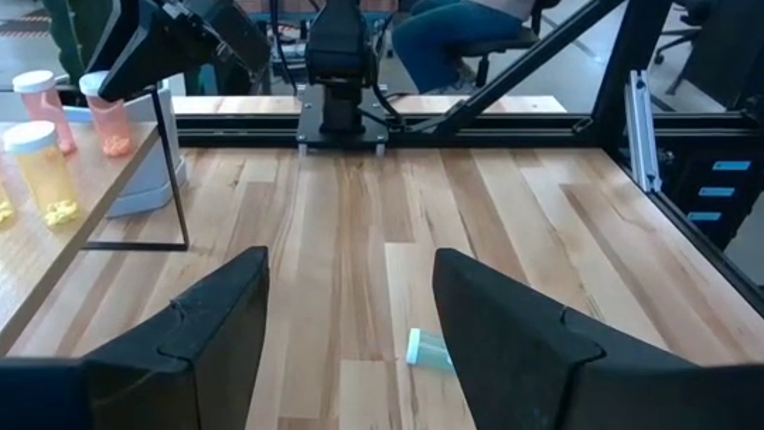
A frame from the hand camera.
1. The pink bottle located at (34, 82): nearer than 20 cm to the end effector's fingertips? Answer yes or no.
No.
